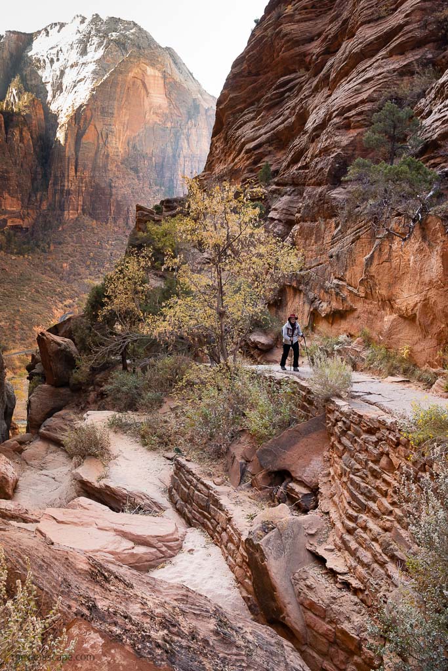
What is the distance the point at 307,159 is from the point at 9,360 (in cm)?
3471

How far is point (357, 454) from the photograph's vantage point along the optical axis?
16.3 feet

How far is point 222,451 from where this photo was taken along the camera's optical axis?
820 cm

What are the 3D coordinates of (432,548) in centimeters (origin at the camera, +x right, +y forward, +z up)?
(175, 322, -179)

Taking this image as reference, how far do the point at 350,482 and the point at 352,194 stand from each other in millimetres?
9684

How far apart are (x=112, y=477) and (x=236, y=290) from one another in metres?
6.35

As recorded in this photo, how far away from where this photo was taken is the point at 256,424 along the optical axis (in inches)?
287

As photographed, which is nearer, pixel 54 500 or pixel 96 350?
pixel 54 500

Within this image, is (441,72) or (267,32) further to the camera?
(267,32)

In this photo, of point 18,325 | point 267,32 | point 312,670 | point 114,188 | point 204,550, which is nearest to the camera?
point 312,670

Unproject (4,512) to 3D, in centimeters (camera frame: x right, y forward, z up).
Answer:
(-348, 609, -282)

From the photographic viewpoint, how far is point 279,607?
176 inches

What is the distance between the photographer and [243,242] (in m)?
10.9

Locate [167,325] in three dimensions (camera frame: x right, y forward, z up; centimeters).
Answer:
(-148, 1003, 25)

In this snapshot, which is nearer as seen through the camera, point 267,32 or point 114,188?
point 267,32

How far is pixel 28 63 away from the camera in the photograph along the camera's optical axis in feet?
257

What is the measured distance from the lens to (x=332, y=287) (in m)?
12.2

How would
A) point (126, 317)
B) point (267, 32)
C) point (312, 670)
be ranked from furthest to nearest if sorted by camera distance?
point (267, 32) → point (126, 317) → point (312, 670)

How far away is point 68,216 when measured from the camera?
6762cm

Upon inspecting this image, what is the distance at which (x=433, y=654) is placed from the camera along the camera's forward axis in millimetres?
2885

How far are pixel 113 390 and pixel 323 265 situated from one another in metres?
9.81

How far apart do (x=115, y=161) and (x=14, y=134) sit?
678 inches

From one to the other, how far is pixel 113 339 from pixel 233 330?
941 centimetres
